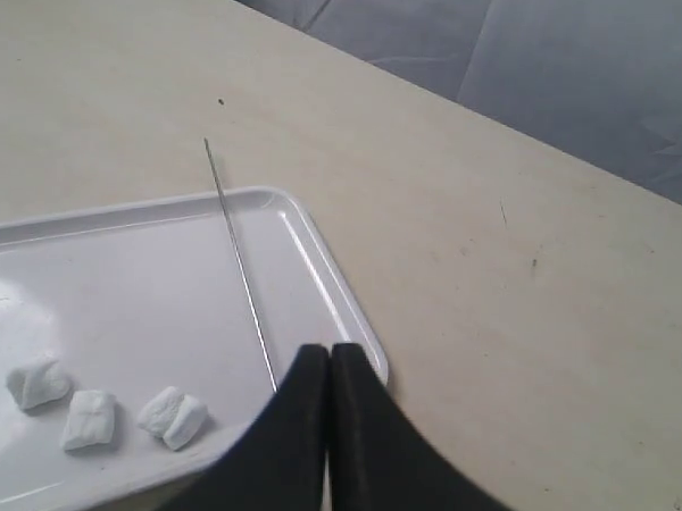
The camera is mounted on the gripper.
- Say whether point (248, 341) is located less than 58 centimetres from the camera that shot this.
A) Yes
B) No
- A)
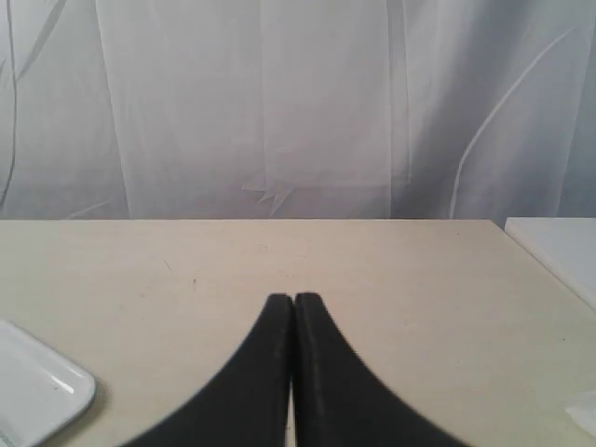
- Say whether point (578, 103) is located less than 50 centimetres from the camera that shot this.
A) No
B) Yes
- A)
